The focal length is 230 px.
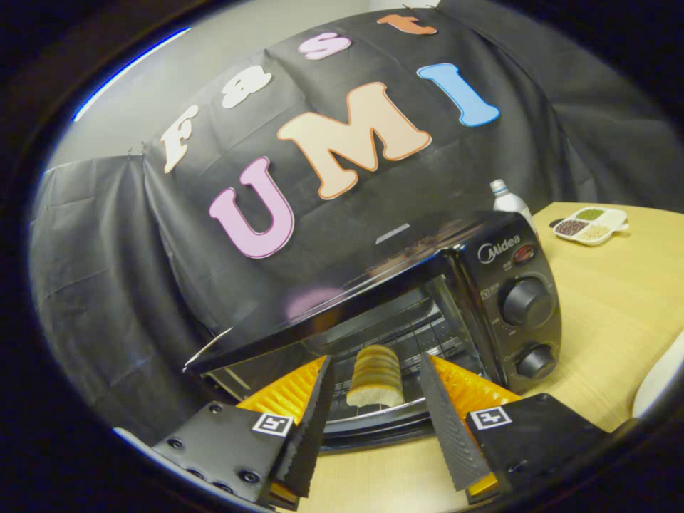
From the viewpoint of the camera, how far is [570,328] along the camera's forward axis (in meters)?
0.173

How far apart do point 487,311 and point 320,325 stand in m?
0.106

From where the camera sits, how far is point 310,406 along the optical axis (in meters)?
0.082

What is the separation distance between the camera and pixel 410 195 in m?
0.581

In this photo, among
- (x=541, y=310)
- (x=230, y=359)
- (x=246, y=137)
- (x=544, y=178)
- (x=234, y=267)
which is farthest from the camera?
(x=234, y=267)

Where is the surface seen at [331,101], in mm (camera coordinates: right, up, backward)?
(-53, 523, -542)

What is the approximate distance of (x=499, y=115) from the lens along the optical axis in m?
0.454

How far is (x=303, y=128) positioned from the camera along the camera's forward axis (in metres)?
0.578

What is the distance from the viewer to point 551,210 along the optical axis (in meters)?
0.495

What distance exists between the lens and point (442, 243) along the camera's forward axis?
0.433ft

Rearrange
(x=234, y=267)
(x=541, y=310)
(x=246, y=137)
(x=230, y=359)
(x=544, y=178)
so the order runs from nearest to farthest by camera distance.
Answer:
1. (x=541, y=310)
2. (x=230, y=359)
3. (x=544, y=178)
4. (x=246, y=137)
5. (x=234, y=267)

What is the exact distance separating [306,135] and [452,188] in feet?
1.467

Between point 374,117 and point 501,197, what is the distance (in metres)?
0.435

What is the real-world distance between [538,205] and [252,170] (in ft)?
2.942

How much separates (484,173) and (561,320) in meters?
0.571

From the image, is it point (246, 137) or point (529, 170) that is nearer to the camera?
point (529, 170)

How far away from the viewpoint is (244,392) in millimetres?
202

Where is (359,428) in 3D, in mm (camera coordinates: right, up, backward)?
(9, -201, -176)

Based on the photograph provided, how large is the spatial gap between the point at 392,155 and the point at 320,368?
598mm

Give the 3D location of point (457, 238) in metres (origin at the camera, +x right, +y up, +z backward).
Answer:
(0.068, 0.013, -0.125)

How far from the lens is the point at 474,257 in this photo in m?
0.116

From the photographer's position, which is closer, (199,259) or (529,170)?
(529,170)

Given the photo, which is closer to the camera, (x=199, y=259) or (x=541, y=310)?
(x=541, y=310)
